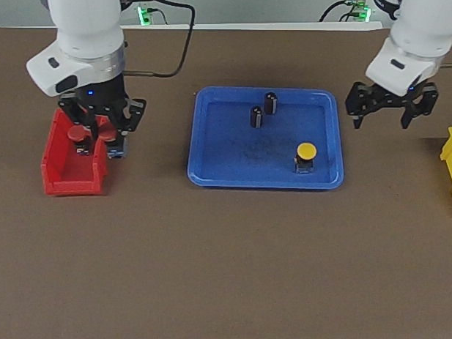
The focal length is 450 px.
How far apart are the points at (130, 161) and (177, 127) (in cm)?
13.2
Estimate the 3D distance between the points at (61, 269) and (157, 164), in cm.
27.8
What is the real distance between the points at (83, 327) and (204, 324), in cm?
21.5
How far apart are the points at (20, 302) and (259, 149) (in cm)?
55.1
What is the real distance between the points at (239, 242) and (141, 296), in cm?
20.8
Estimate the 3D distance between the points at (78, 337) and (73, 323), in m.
0.028
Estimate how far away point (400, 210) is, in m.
0.942
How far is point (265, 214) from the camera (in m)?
0.929
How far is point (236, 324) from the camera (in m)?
0.806
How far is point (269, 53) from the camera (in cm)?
119.8
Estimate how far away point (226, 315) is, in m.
0.816
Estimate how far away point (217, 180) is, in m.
0.947
